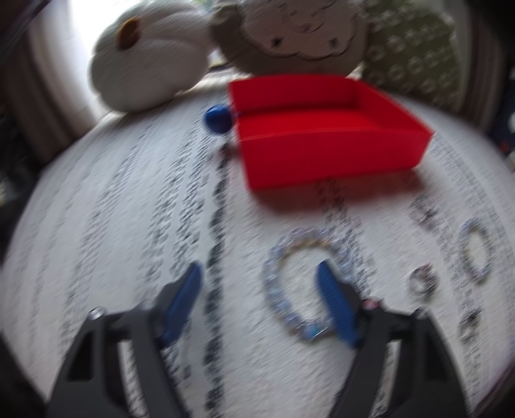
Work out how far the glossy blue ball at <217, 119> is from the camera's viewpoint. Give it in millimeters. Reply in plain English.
Somewhere near 182 mm.

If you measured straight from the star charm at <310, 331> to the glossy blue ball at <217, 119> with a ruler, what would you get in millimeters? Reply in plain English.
I get 197 mm.

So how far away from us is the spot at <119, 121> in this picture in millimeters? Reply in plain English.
366 mm or so.

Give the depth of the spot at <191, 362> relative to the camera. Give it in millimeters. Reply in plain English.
91 mm from the camera.

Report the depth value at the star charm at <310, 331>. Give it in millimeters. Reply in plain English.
Approximately 95 mm.

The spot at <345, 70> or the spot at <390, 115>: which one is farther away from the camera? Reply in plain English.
The spot at <345, 70> is further.

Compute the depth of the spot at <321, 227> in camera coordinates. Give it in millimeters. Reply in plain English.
About 141 mm.

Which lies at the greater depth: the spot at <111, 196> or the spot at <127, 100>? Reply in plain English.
The spot at <127, 100> is farther.

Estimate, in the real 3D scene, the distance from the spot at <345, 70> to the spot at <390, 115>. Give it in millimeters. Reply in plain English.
Approximately 245 mm.

